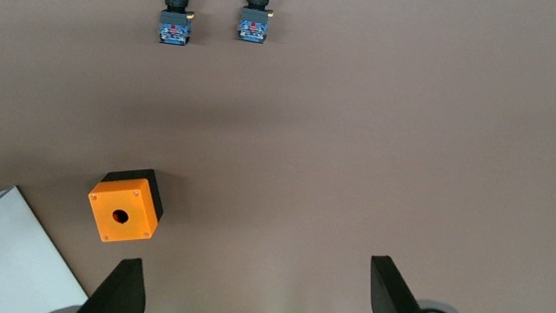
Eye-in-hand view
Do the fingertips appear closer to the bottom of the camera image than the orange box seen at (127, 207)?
yes
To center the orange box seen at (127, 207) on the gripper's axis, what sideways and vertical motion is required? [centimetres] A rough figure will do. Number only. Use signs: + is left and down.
(20, 10)
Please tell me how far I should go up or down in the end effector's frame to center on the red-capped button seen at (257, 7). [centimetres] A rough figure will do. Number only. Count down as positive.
-17
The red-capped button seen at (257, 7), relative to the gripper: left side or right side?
left
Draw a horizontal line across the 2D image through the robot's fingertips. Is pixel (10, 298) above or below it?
below
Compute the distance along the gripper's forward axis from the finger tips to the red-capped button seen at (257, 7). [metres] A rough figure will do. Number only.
0.34
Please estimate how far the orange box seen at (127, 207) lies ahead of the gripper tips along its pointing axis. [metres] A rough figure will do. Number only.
0.35
